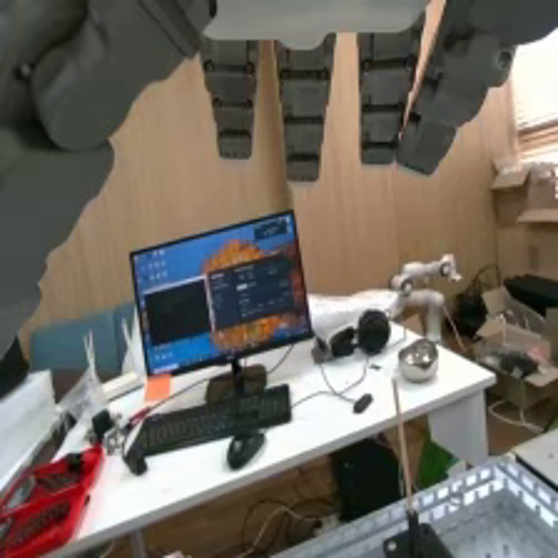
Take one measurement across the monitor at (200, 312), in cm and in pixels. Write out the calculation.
Physical span ≈ 54.0 cm
Edges: (139, 322), (304, 296)
Span in the image = √((304 - 139)² + (322 - 296)²) = 167 px
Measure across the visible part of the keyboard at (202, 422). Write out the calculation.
Physical span ≈ 44.0 cm
Edges: (136, 438), (289, 403)
Span in the image = √((289 - 136)² + (438 - 403)²) = 157 px
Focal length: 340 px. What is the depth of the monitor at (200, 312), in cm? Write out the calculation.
Depth = focal length · physical span / span in the image = 340 · 54.0 / 167 = 109.9 cm
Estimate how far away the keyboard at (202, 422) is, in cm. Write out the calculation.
Depth = focal length · physical span / span in the image = 340 · 44.0 / 157 = 95.3 cm
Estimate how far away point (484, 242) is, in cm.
318.4
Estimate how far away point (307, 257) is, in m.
2.71
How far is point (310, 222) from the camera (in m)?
2.70
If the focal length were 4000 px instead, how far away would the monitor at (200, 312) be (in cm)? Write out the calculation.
Depth = focal length · physical span / span in the image = 4000 · 54.0 / 167 = 1293.4 cm
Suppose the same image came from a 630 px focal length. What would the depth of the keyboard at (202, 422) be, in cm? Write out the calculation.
Depth = focal length · physical span / span in the image = 630 · 44.0 / 157 = 176.6 cm
